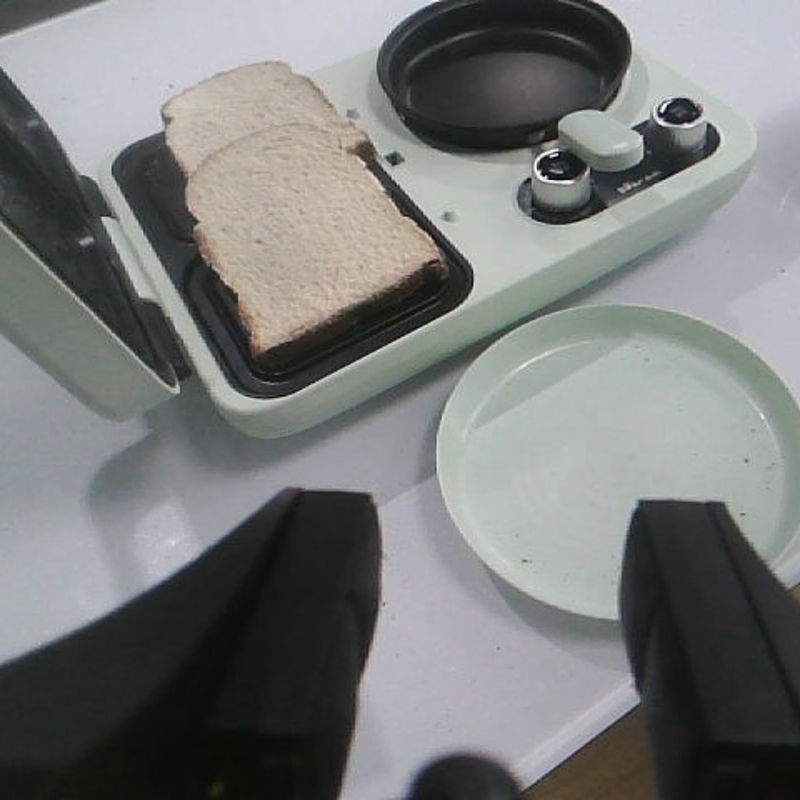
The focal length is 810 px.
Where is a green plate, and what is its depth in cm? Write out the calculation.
Location: (599, 409)
Endpoints: (450, 514), (788, 392)
Size in the image = sqrt((788 - 450)^2 + (514 - 392)^2) = 359 px
Physical size ≈ 18.5 cm
Depth = focal length * physical size / size in the image = 810 * 18.5 / 359 = 41.7 cm
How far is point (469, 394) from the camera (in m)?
0.442
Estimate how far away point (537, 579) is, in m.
0.381
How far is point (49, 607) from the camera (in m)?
0.399
